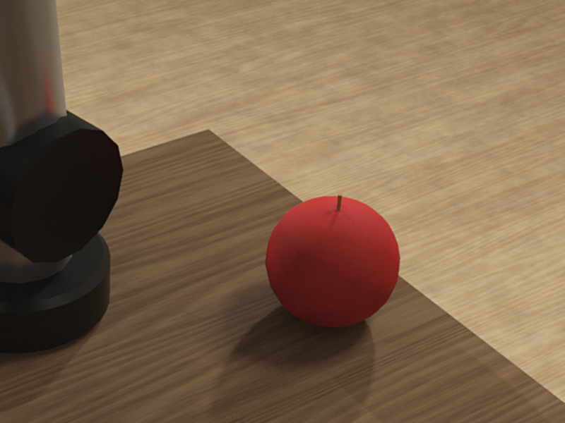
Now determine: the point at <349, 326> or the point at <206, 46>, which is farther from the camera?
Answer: the point at <206, 46>
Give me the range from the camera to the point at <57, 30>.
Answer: Somewhere near 79.3 cm.
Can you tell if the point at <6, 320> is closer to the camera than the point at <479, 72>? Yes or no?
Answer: Yes.
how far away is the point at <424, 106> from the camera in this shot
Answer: Roughly 282.0 cm from the viewpoint.
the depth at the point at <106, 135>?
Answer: That's 82.8 cm.
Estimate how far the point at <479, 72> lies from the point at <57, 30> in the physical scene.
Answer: They're about 221.4 cm apart.
